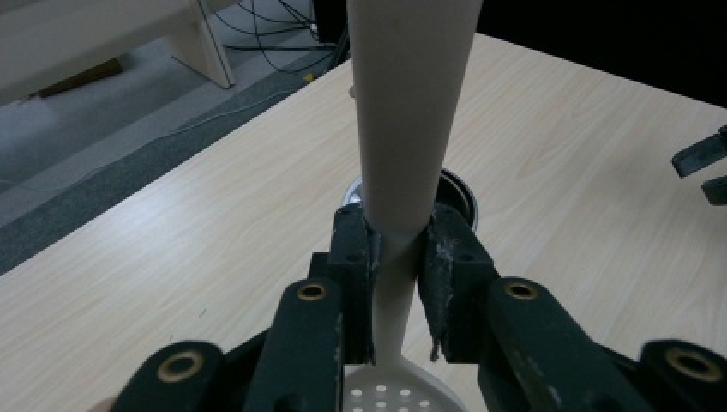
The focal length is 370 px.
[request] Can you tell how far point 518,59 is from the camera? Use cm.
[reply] 59.5 cm or so.
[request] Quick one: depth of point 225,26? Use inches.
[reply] Maybe 83.5 in.
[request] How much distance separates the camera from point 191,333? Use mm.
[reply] That's 338 mm.
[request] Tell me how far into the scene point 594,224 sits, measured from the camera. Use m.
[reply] I'd estimate 0.389 m.
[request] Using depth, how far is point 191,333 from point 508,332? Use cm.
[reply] Approximately 34.3 cm.
